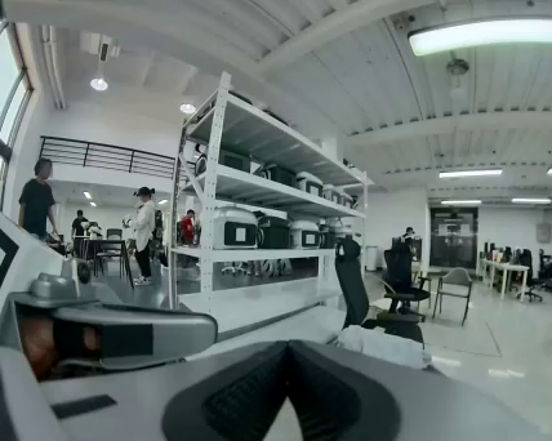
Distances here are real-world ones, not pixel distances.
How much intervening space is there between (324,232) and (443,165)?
11.998ft

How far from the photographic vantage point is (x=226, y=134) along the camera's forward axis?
4.487 feet

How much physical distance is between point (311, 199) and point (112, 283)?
11.252ft

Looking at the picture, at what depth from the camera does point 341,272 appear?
3.820 feet

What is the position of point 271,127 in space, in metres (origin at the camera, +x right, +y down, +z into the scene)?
(-0.035, -0.619, 1.244)

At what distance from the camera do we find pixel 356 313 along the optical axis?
1.114 meters

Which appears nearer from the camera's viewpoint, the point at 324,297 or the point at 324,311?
the point at 324,297

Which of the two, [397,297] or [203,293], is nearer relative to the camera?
[203,293]

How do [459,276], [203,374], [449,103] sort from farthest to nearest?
1. [459,276]
2. [449,103]
3. [203,374]

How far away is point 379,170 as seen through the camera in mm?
4201

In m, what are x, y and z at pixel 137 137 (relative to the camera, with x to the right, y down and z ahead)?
(-4.164, -2.564, 5.113)

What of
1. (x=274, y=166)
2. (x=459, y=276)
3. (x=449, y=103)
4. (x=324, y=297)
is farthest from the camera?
(x=459, y=276)

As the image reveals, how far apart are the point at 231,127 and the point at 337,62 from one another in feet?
4.486

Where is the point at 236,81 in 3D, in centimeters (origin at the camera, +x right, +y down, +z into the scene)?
(-40.9, -140.1, 177.5)

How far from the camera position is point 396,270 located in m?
2.418

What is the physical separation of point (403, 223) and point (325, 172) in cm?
390.3

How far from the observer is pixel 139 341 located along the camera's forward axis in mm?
91

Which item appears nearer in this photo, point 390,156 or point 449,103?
point 449,103

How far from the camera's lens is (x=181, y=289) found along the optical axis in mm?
2822

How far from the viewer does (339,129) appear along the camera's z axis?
2.885 m

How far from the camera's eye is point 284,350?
9.3 cm

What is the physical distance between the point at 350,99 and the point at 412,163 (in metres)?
2.371

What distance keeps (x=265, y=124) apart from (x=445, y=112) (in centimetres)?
252.5
